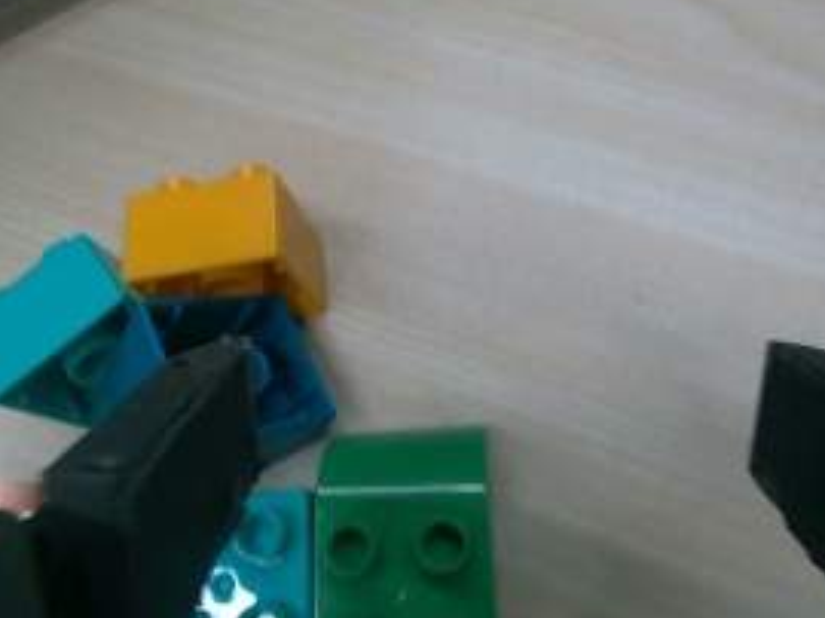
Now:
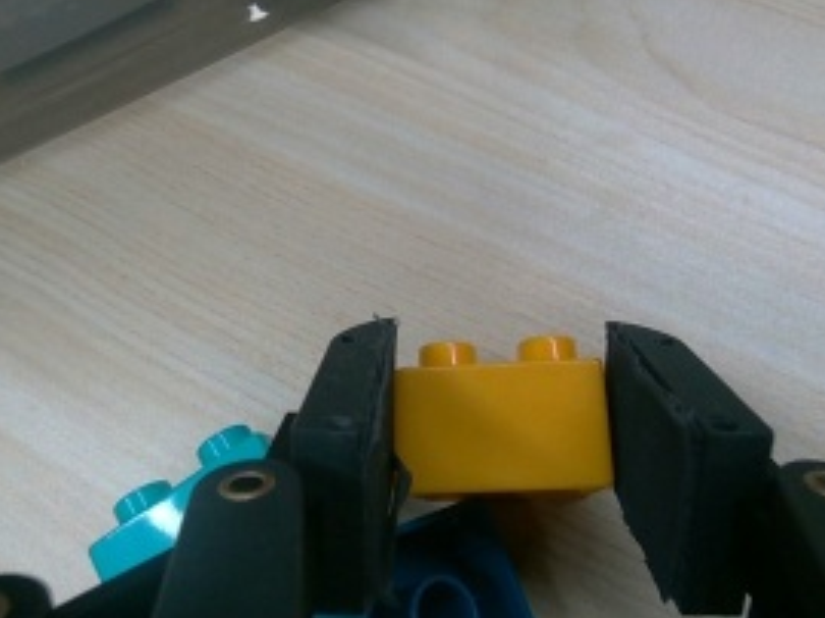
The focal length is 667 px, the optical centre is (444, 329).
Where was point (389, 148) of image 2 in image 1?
[220, 59]
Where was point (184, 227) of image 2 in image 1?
[55, 136]
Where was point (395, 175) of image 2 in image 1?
[225, 79]
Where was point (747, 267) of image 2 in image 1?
[501, 116]
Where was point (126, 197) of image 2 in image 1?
[7, 118]
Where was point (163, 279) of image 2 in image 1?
[37, 177]
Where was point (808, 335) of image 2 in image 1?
[548, 160]
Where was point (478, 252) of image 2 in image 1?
[290, 128]
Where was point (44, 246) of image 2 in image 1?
out of view
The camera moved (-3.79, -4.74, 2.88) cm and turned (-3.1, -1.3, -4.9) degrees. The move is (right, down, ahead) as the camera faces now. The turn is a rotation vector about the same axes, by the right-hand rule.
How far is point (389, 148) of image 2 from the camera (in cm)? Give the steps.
Same point in image 1: (220, 59)
Lens distortion: small
Corrected for the turn = (220, 59) rotated by (3.1, 1.3, 4.9) degrees = (257, 0)
Disparity in y = 0 - 148 = -148 px
Pixels from centre = 0 - 329 = -329 px
Depth = (focal length * move down - pixels from centre * move ahead) / disparity = (667 * (-4.74) - (-329) * 2.88) / (-148) = (-3161.58 - (-947.52)) / (-148) = -2214.06 / (-148) = 15.0 cm
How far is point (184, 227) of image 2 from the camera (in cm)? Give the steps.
Same point in image 1: (55, 136)
Lens distortion: small
Corrected for the turn = (55, 136) rotated by (3.1, 1.3, 4.9) degrees = (87, 67)
Disparity in y = 67 - 227 = -160 px
Pixels from centre = 67 - 329 = -262 px
Depth = (focal length * move down - pixels from centre * move ahead) / disparity = (667 * (-4.74) - (-262) * 2.88) / (-160) = (-3161.58 - (-754.56)) / (-160) = -2407.02 / (-160) = 15.0 cm
